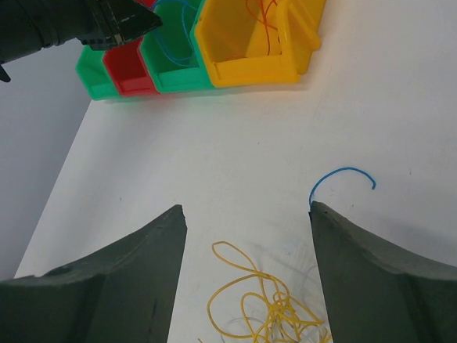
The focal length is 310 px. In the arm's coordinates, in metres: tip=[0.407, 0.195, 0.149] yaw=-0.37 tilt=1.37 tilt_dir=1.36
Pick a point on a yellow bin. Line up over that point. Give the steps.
Yellow bin: at (256, 29)
Spot straight below the gripper: (349, 252)
Offset right in the picture ≈ -0.075 m
Offset up in the picture ≈ 0.291 m
Picture right, in the arm's axes = (cos(yaw), sin(yaw)) = (cos(-0.37), sin(-0.37)) = (0.932, -0.362)
Picture up, in the arm's axes = (-sin(yaw), cos(yaw)) = (0.362, 0.932)
Move = offset right · picture right + offset up · picture up = -0.075 · (0.932, -0.362) + 0.291 · (0.362, 0.932) = (0.035, 0.298) m
Goal = tip + move = (0.407, 0.195) + (0.035, 0.298) = (0.442, 0.493) m
Length of the move = √(0.035² + 0.298²) = 0.300 m
Lined up before moving (within 0.02 m)? 0.300 ≥ 0.02, so no
